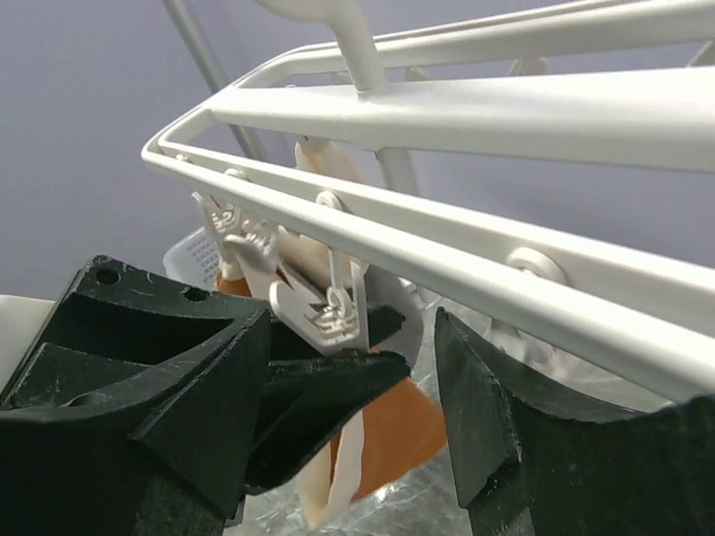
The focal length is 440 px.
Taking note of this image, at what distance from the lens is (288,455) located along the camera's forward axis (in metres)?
0.177

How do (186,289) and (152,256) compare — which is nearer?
(186,289)

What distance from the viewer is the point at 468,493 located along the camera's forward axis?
9.7 cm

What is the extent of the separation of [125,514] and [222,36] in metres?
0.869

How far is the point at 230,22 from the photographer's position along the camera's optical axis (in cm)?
77.2

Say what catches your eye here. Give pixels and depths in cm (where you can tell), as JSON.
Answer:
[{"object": "clip", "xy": [295, 312], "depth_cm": 16.2}, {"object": "rack", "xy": [480, 109]}]

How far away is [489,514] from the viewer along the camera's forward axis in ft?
0.267

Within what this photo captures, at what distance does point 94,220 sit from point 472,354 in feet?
2.710

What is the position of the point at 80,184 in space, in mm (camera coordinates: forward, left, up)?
(722, 474, 135)

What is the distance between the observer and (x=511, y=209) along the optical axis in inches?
21.67

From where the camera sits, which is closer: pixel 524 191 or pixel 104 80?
pixel 524 191

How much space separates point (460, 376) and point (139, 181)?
0.819m

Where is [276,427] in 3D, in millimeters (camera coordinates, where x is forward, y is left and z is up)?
(172, 35, -63)

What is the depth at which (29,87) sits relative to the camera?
2.081 feet

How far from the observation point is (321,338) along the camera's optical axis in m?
0.160

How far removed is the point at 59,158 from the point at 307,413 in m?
0.730

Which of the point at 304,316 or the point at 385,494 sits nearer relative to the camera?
the point at 304,316

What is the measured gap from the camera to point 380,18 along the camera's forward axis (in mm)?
506
